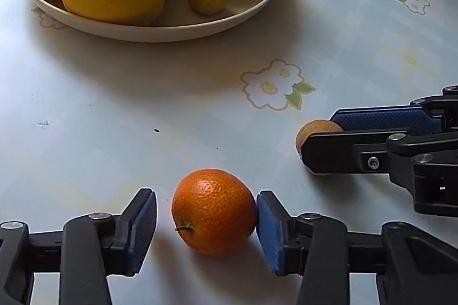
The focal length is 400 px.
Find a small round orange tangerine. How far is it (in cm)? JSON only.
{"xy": [213, 211], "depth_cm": 13.7}
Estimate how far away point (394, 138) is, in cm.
14.5
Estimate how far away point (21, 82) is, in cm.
21.0
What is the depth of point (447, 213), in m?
0.111
